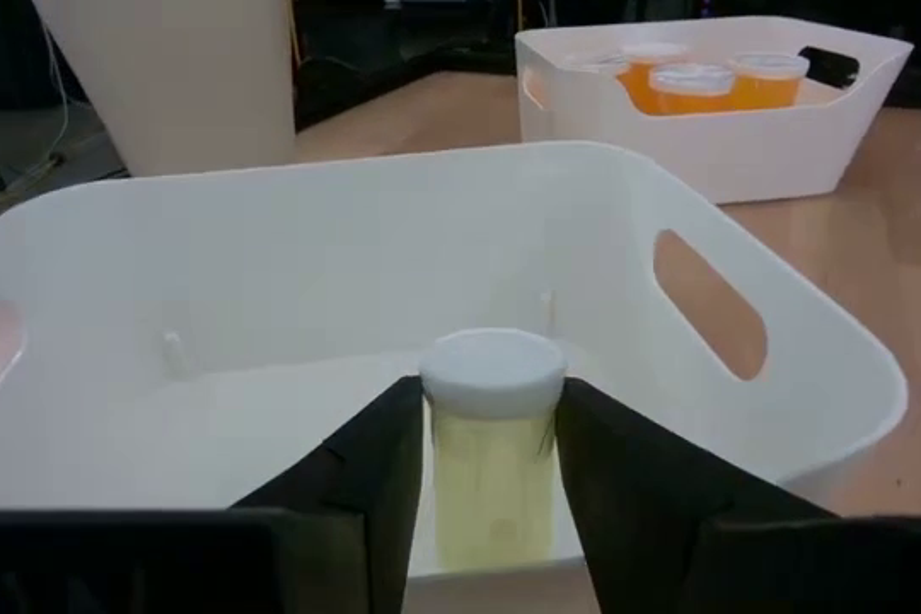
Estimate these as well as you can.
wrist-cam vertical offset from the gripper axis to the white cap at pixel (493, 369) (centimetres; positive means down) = -1.3
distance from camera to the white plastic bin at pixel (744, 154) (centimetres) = 30.9
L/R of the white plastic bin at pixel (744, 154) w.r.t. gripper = right
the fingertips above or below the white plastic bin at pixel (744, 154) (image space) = below
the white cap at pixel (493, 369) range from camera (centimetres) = 9.6
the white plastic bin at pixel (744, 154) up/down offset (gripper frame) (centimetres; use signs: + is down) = -3.4
